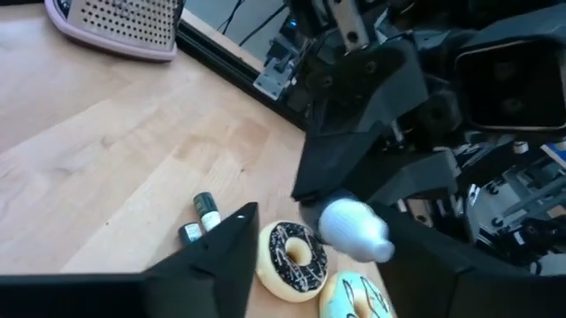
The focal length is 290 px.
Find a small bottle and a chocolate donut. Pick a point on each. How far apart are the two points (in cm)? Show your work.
Small bottle: at (189, 230), depth ≈ 25.2 cm
Chocolate donut: at (292, 268), depth ≈ 26.8 cm
Difference across the image ≈ 9.9 cm
Depth difference = 26.8 - 25.2 = 1.6 cm
Total distance = sqrt(difference across the image^2 + depth difference^2) = sqrt(9.9^2 + 1.6^2) = 10.0 cm
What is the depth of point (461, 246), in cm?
7.1
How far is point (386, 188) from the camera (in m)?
0.137
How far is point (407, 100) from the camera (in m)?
0.128
